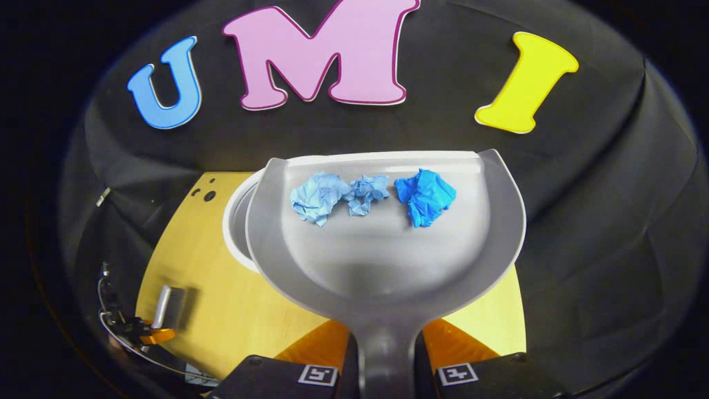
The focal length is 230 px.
Question: camera distance: pixel column 301, row 351 less than pixel column 230, row 144?
A. No
B. Yes
Answer: B. Yes

Question: From the camera's point of view, is pixel column 326, row 352 more than 19 centimeters away?
A. Yes
B. No
Answer: B. No

Question: Could you estimate how far pixel column 205, row 137 is from the camera?
A. 80.3 centimeters
B. 30.3 centimeters
C. 49.3 centimeters
Answer: C. 49.3 centimeters

Question: Seen from the camera, which is farther off, pixel column 492, row 305 or pixel column 244, row 124?
A. pixel column 244, row 124
B. pixel column 492, row 305
Answer: A. pixel column 244, row 124

Question: From the camera, how far is pixel column 521, row 348?
A. 48.0 centimeters
B. 25.9 centimeters
C. 7.5 centimeters
D. 14.0 centimeters
Answer: B. 25.9 centimeters

Question: If I drew a straight line from pixel column 205, row 137 to pixel column 492, row 305, how long would it be?
A. 9.4 centimeters
B. 86.7 centimeters
C. 19.7 centimeters
D. 41.3 centimeters
Answer: B. 86.7 centimeters

Question: Next, the distance between pixel column 326, row 352 and pixel column 244, row 124.
A. 53.4 centimeters
B. 88.0 centimeters
Answer: A. 53.4 centimeters

